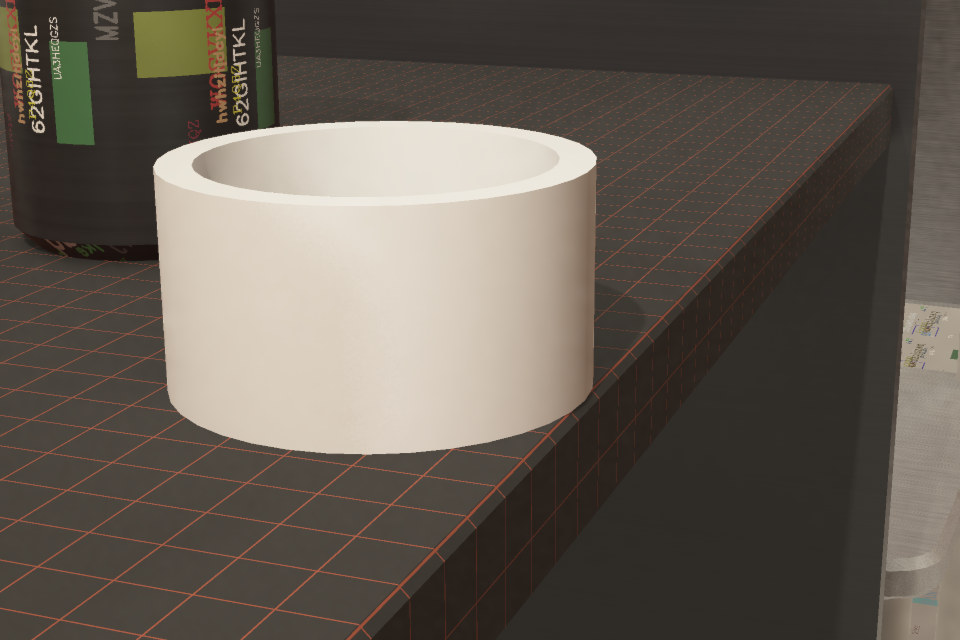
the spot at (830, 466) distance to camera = 81.8 cm
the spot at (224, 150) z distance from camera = 35.4 cm
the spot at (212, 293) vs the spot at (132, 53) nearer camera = the spot at (212, 293)
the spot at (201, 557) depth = 26.4 cm
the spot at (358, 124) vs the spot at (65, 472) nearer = the spot at (65, 472)
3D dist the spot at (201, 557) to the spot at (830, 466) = 59.7 cm
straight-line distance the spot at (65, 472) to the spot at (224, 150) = 8.7 cm
